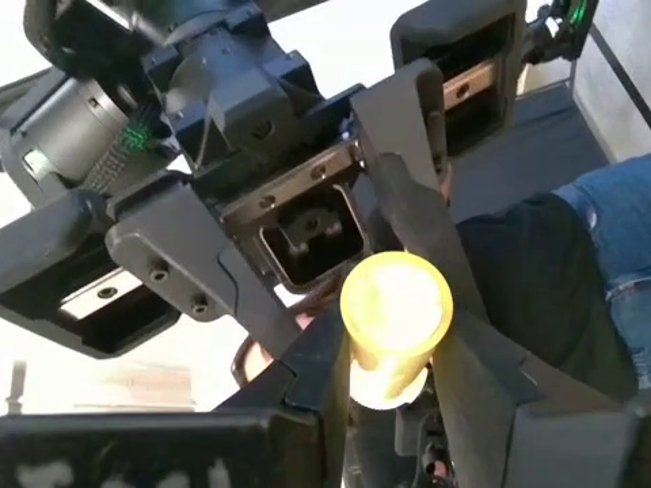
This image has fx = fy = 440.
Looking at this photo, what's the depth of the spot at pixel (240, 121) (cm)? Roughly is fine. Looks like 12 cm.
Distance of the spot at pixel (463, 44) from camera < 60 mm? no
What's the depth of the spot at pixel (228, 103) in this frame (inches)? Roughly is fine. Looks like 4 in.
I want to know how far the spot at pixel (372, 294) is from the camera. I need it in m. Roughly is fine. Roughly 0.09 m from the viewpoint.
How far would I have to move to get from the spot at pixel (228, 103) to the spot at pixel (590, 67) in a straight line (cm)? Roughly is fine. Somewhere around 263 cm.
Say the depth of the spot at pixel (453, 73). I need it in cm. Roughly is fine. About 14 cm.
